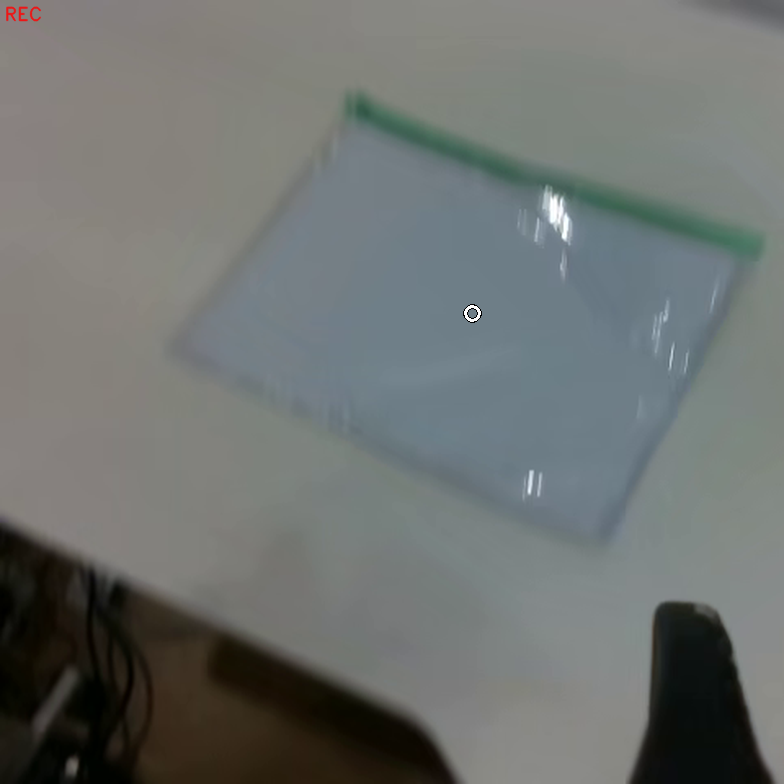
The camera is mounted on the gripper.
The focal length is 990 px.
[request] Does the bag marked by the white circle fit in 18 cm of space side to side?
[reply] no
